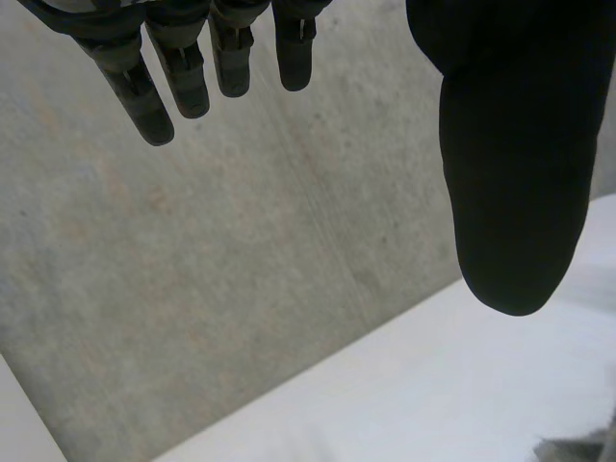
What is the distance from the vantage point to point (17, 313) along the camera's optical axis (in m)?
0.599

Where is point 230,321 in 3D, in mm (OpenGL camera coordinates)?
(-142, -159, -684)

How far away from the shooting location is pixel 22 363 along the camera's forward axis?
60.3 centimetres

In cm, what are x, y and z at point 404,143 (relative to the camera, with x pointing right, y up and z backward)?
(19.3, 18.2, -76.1)

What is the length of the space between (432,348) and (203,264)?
1.382 feet

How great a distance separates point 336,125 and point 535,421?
558mm

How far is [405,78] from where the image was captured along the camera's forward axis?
29.82 inches

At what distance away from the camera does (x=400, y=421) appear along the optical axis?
0.528 m

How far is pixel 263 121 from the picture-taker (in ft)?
2.258

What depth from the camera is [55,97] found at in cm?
60.2

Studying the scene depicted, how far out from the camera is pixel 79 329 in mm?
622

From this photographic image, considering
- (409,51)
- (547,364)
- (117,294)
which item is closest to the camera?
(547,364)

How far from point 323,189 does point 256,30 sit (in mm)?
312

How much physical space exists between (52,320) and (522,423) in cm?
70.2

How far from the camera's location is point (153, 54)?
632mm

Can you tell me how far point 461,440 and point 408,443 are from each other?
0.219 ft

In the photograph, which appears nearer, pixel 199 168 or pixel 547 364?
pixel 547 364

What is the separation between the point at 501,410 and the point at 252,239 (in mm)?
462

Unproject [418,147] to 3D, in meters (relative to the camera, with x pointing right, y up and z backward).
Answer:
(0.223, 0.176, -0.768)

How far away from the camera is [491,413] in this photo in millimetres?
484

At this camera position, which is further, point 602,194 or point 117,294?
point 602,194

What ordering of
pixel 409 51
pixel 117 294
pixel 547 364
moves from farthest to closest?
pixel 409 51, pixel 117 294, pixel 547 364

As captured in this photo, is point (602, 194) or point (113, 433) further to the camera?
point (602, 194)
